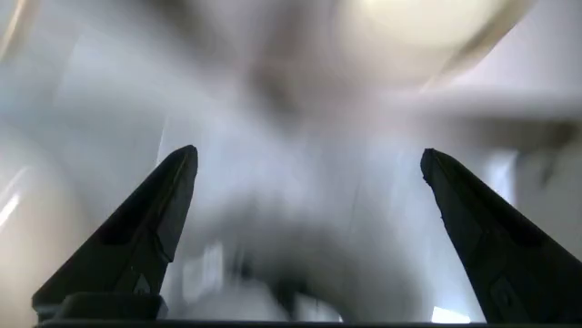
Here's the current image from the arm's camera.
Would you say the spot at pixel (92, 157) lies more than 150 centimetres from where the camera is? Yes or no? no
How far away does the spot at pixel (20, 237) sit from the point where this was shot? I need it in cm. Just the number. 54.0
Less than 30 centimetres from the camera: is that where the spot at pixel (319, 173) is? Yes or no? no
Between the spot at pixel (305, 306) and the spot at pixel (271, 236), how far is it? I need it in cm. Just the number. 18.1
Need the farther of the spot at pixel (305, 306) and the spot at pixel (205, 138) from the camera. spot at pixel (205, 138)
